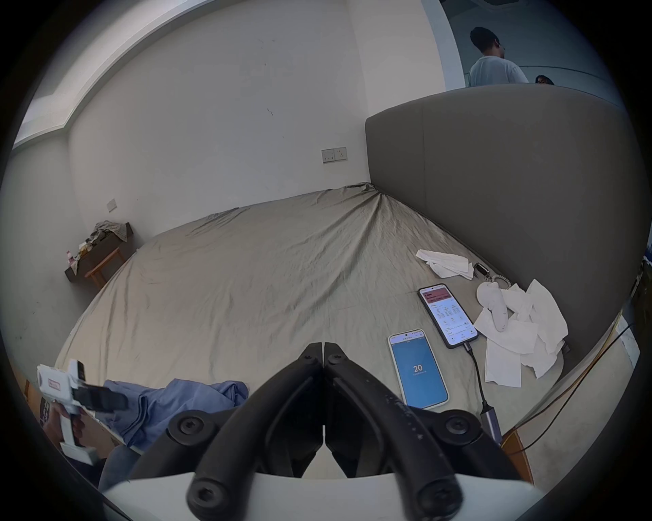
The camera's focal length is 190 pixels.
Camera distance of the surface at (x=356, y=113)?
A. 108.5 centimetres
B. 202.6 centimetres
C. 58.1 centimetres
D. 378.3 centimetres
A. 108.5 centimetres
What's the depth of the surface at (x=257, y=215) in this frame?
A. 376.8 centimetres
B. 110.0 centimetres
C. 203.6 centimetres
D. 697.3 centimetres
B. 110.0 centimetres
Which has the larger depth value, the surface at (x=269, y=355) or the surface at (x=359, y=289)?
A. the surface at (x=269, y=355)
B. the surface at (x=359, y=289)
B. the surface at (x=359, y=289)
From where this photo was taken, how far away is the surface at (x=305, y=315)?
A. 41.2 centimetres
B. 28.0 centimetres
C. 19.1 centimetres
A. 41.2 centimetres
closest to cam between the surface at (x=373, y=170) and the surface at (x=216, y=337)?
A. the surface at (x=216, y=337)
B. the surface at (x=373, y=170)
A. the surface at (x=216, y=337)
